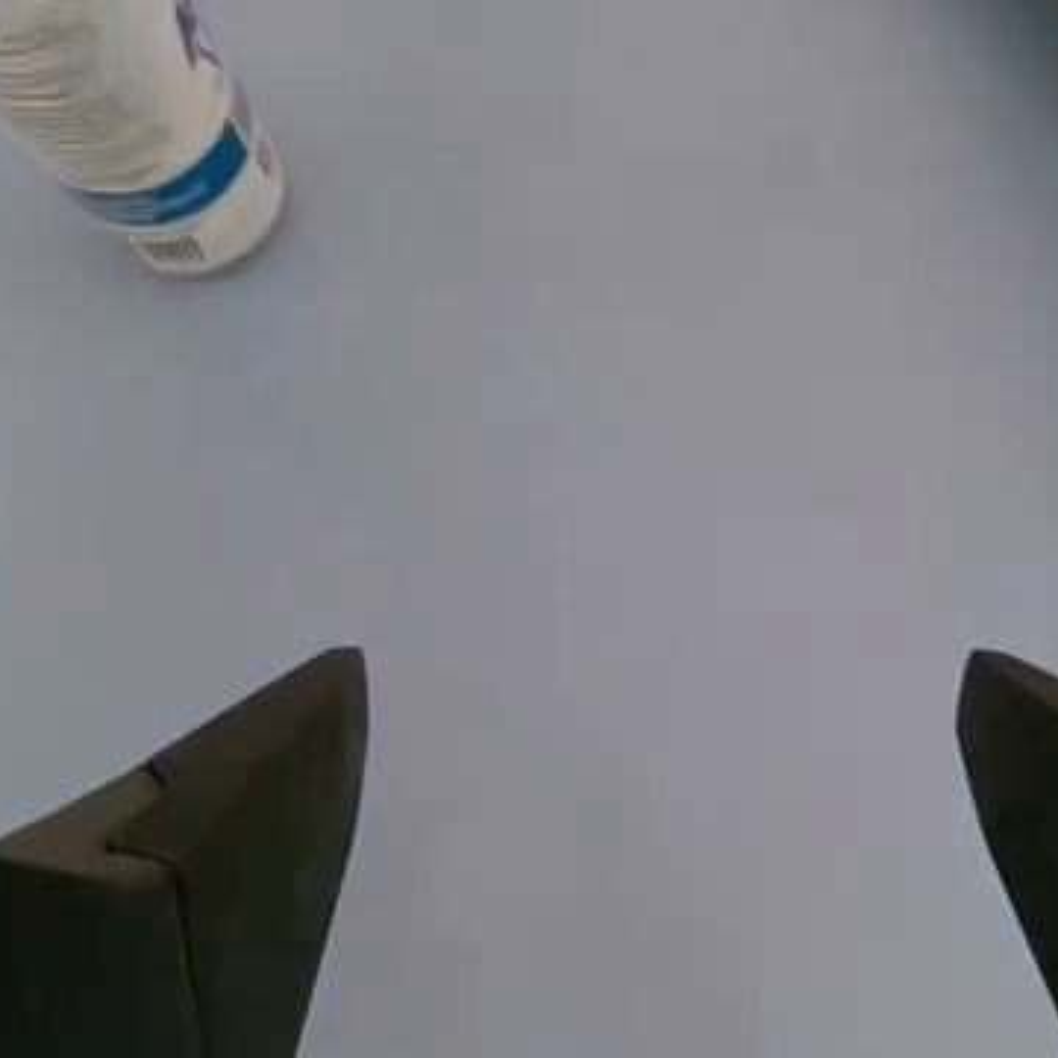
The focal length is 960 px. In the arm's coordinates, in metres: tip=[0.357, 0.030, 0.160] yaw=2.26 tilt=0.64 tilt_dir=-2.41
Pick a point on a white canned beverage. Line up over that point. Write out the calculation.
White canned beverage: at (101, 74)
Spot straight below the gripper: (647, 760)
Offset right in the image ≈ -0.120 m
Offset up in the image ≈ 0.139 m
Image right, in the arm's axes = (cos(yaw), sin(yaw)) = (cos(2.26), sin(2.26)) = (-0.636, 0.772)
Image up, in the arm's axes = (-sin(yaw), cos(yaw)) = (-0.772, -0.636)
Move = offset right × image right + offset up × image up = -0.120 × (-0.636, 0.772) + 0.139 × (-0.772, -0.636) = (-0.031, -0.181) m
Goal = tip + move = (0.357, 0.030) + (-0.031, -0.181) = (0.326, -0.151) m
Length of the move = √((-0.031)² + (-0.181)²) = 0.184 m
Lined up before the move (within 0.02 m)? 0.184 ≥ 0.02, so no
